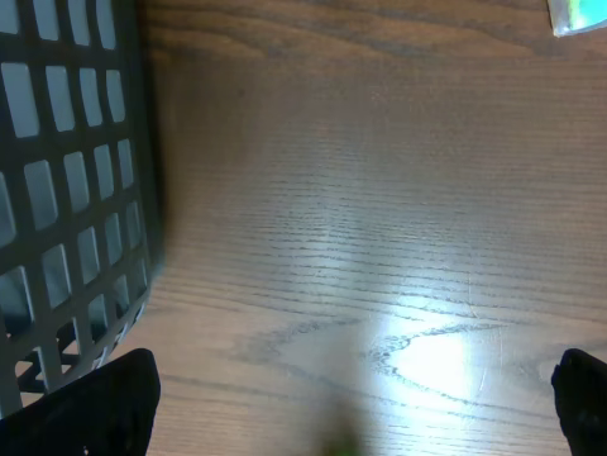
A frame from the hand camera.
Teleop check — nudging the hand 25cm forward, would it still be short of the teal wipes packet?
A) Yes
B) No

B)

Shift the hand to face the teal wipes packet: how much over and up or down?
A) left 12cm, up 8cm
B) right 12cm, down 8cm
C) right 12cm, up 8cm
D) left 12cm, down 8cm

C)

